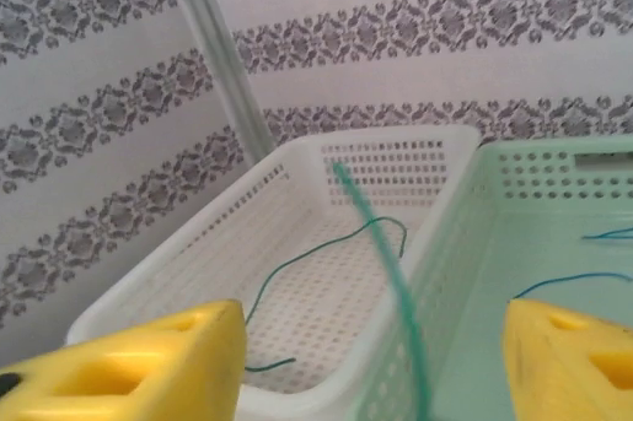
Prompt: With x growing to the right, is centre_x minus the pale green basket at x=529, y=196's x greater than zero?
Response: no

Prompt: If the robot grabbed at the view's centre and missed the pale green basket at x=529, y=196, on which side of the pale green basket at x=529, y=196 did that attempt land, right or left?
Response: left

